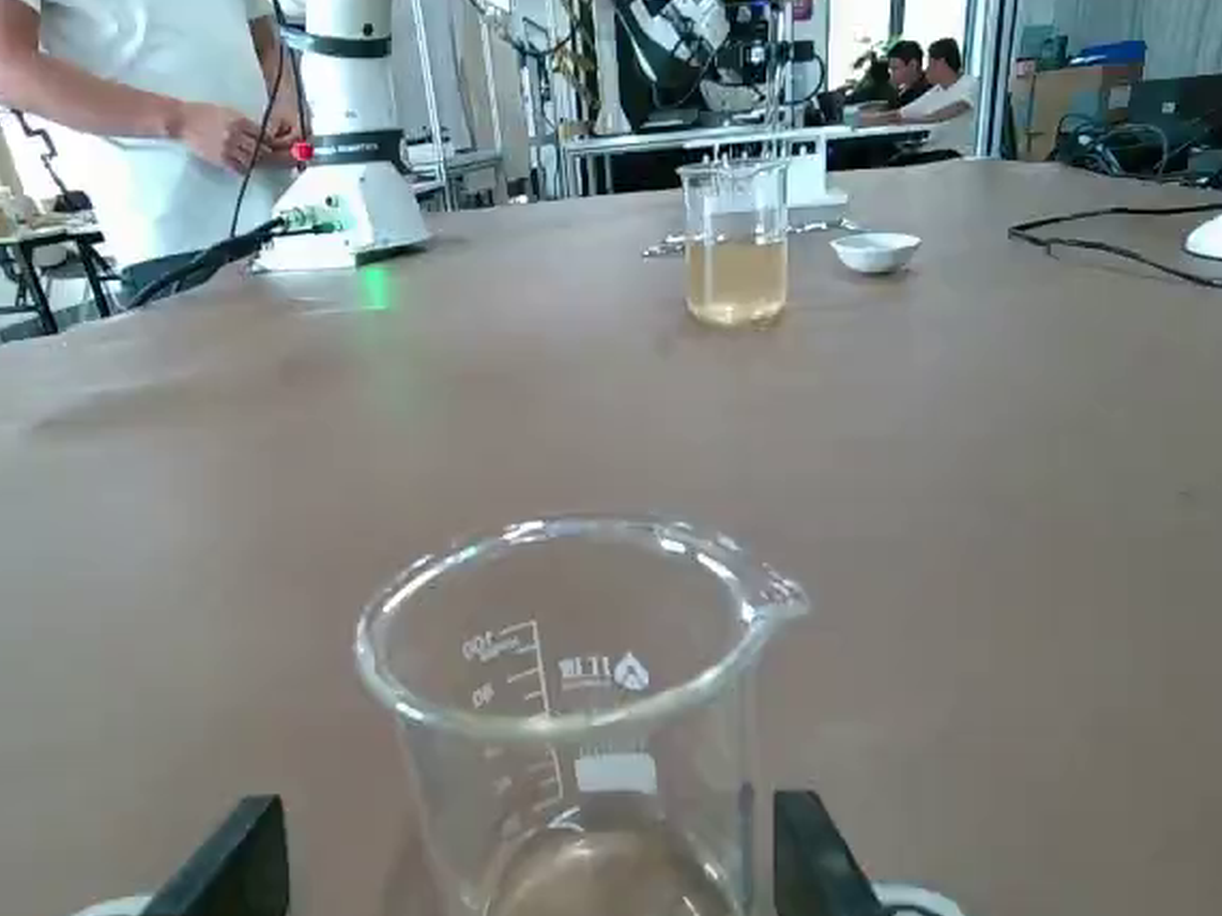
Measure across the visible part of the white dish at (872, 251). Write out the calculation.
True size ≈ 5.7 cm
Opposite edges: (837, 253), (912, 253)
Size in pixels = 912 − 837 = 75 px
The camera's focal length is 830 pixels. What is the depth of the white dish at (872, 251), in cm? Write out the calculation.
Distance from the camera = focal length × true size / size in pixels = 830 × 5.7 / 75 = 63.1 cm
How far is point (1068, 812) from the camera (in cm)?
16.5
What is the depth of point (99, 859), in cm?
17.8
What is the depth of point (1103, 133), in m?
1.235
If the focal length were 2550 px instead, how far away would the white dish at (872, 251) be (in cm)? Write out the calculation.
Distance from the camera = focal length × true size / size in pixels = 2550 × 5.7 / 75 = 193.8 cm
